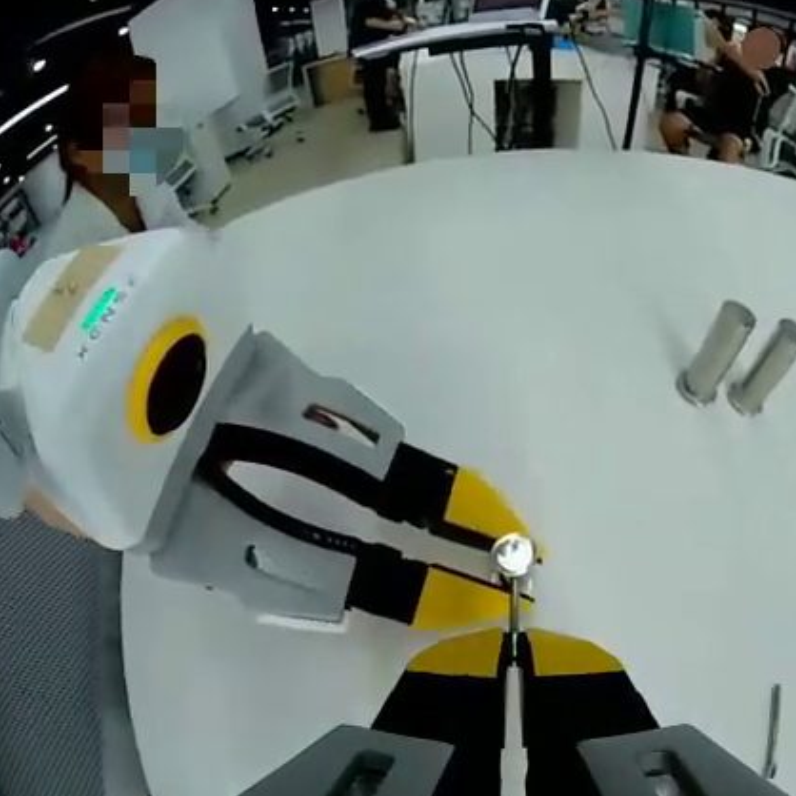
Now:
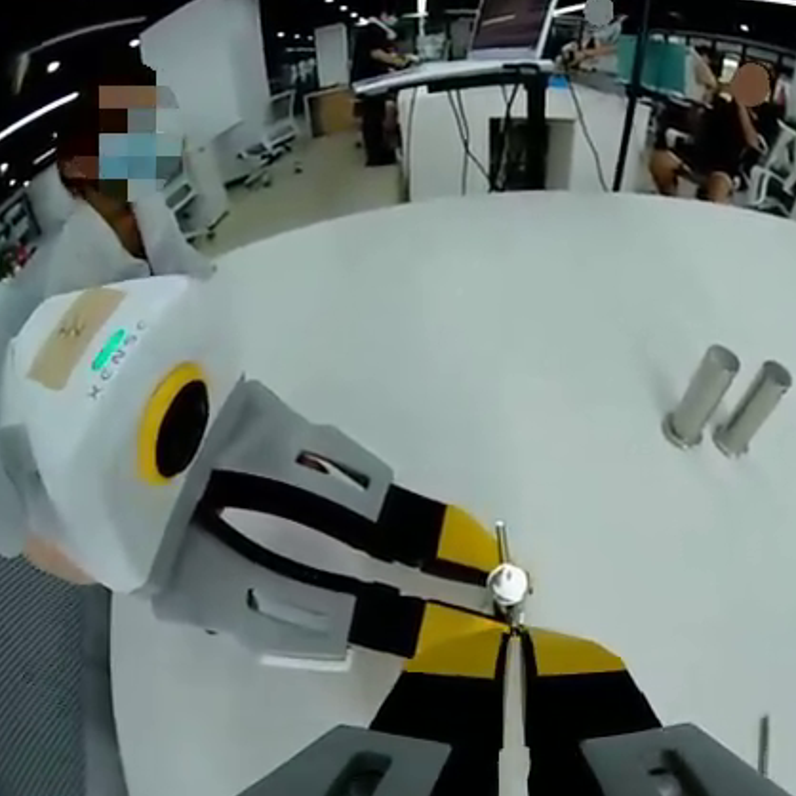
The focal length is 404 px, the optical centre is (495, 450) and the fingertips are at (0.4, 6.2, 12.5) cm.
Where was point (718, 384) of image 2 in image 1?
[733, 340]
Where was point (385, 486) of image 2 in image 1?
[395, 444]
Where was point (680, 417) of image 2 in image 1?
[695, 375]
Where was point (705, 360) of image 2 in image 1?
[720, 316]
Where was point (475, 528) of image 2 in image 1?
[484, 490]
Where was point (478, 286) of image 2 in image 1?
[487, 242]
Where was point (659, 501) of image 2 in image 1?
[672, 460]
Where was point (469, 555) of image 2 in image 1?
[477, 519]
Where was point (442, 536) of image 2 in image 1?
[451, 498]
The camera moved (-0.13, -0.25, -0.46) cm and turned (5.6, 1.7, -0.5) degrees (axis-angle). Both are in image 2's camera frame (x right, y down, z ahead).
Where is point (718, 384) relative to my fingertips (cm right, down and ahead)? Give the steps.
Same point in image 1: (733, 340)
Lens distortion: too large to triangulate
Depth ≈ 18.3 cm
Right of the camera ≈ 11.4 cm
Down from the camera ≈ -3.4 cm
From the fingertips = (right, down, depth) - fingertips = (11.4, -3.4, 18.3) - (0.4, 6.2, 12.5) = (11.0, -9.6, 5.8) cm
If I closed now, would that point be between the fingertips? no
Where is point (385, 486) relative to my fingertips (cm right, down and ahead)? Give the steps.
Same point in image 1: (395, 444)
Lens distortion: small
Corrected for the turn = (395, 444) rotated by (-5.6, -1.7, 0.5) degrees = (382, 483)
Shift in x = 382 - 385 = -3 px, too small to triangulate
Depth ≈ 13.4 cm
Right of the camera ≈ -3.8 cm
Down from the camera ≈ 1.2 cm
From the fingertips = (right, down, depth) - fingertips = (-3.8, 1.2, 13.4) - (0.4, 6.2, 12.5) = (-4.2, -5.0, 0.9) cm
If I closed now, would that point be between the fingertips? no
